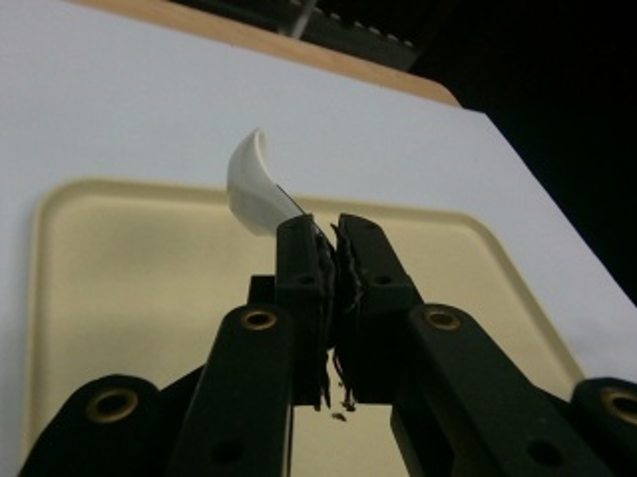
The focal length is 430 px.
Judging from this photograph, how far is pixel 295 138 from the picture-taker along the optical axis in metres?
0.38

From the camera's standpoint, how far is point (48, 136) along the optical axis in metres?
0.25

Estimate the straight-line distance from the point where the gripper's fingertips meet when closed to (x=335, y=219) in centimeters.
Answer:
22.2

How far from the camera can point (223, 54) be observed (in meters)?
0.41

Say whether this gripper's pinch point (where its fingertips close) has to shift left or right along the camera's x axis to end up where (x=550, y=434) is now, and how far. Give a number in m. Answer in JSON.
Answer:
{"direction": "right", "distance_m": 0.024}

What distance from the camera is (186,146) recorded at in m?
0.31

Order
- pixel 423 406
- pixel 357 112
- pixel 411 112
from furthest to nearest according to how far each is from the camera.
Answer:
pixel 411 112
pixel 357 112
pixel 423 406

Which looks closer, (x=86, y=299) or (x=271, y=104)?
(x=86, y=299)

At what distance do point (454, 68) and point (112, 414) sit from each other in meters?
1.45

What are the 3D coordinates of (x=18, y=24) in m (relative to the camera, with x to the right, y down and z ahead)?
(-0.221, -0.158, 0.298)

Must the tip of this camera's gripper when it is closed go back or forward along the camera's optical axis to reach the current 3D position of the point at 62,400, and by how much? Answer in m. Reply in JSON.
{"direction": "forward", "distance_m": 0.060}

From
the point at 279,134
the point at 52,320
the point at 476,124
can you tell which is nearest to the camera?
the point at 52,320

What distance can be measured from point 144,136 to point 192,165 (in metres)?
0.04

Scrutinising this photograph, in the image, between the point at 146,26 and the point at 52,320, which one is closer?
the point at 52,320

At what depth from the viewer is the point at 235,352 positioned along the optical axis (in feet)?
0.21

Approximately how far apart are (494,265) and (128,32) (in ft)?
1.26

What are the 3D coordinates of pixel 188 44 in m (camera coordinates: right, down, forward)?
(-0.121, -0.180, 0.390)

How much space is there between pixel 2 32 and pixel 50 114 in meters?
0.09

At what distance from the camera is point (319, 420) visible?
0.753ft

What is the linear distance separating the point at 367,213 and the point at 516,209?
9.31 inches

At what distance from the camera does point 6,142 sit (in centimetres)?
23.6

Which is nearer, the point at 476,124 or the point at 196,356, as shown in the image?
the point at 196,356

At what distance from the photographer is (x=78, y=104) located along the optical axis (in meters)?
0.28

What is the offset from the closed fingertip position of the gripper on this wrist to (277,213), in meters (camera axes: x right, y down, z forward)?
(-0.015, -0.015, 0.033)

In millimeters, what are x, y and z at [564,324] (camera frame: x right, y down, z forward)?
(221, 78, 408)

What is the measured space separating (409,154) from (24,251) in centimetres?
36.9

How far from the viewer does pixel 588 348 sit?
402 millimetres
